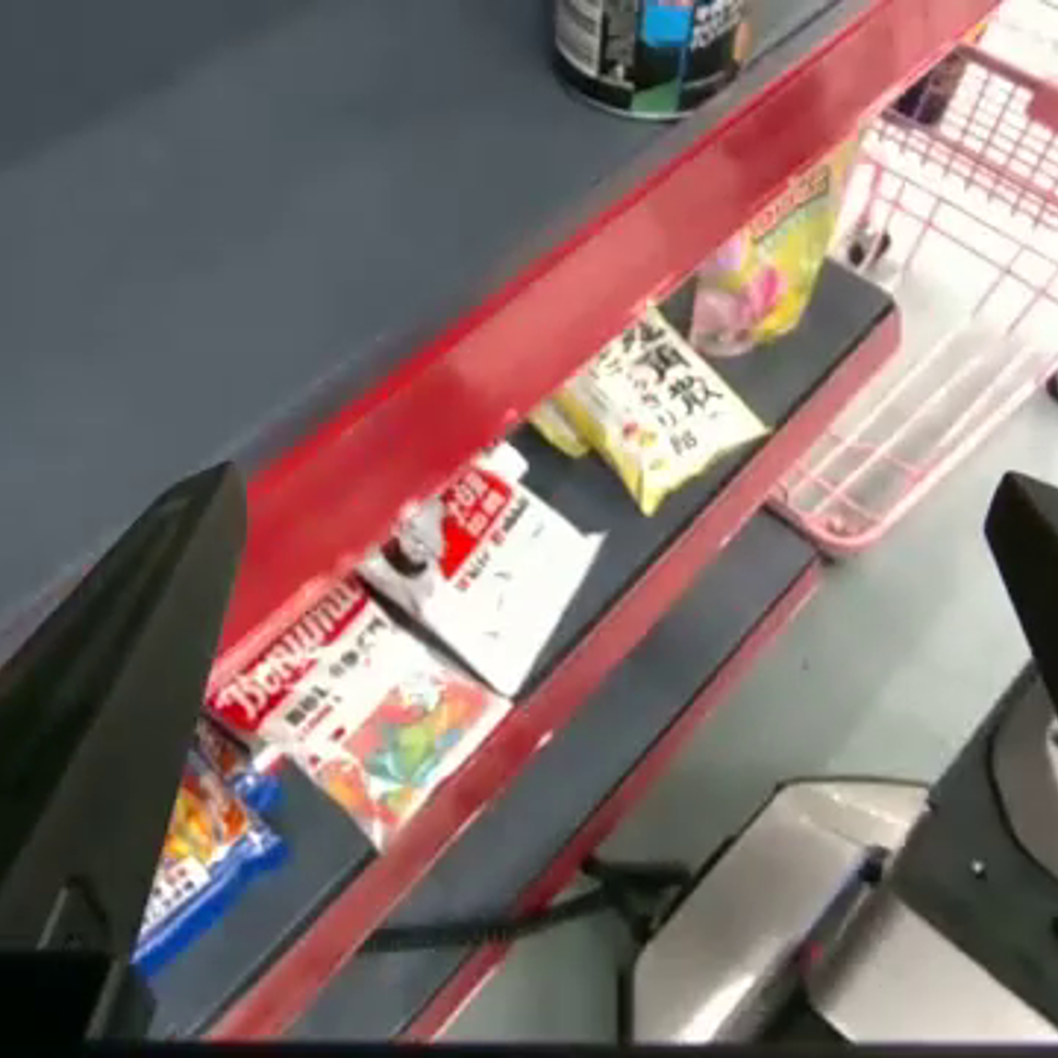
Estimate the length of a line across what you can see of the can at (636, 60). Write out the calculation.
Physical size ≈ 6.1 cm
Edge pixels: (556, 60), (742, 60)
Size in the image = 742 − 556 = 186 px
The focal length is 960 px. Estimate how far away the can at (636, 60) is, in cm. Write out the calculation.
Depth = focal length × physical size / size in the image = 960 × 6.1 / 186 = 31.5 cm
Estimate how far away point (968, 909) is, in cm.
34.7
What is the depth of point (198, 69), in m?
0.327
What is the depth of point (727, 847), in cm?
92.4
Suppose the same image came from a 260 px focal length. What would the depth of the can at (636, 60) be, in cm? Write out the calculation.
Depth = focal length × physical size / size in the image = 260 × 6.1 / 186 = 8.5 cm
